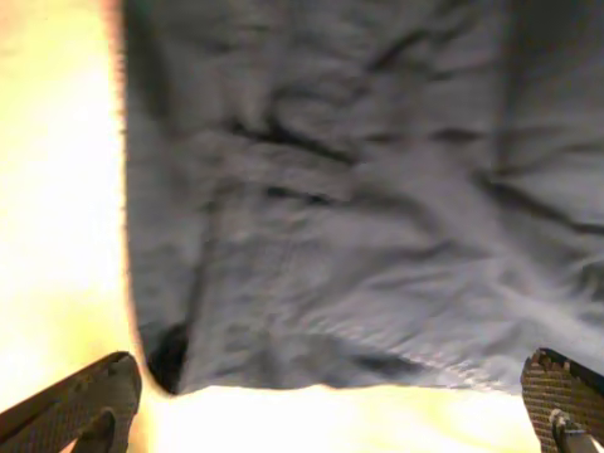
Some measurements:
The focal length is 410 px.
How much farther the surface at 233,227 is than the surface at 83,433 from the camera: 5.3 cm.
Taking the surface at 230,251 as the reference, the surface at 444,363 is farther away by 3.8 cm.
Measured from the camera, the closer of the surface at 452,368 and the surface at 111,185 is the surface at 111,185.
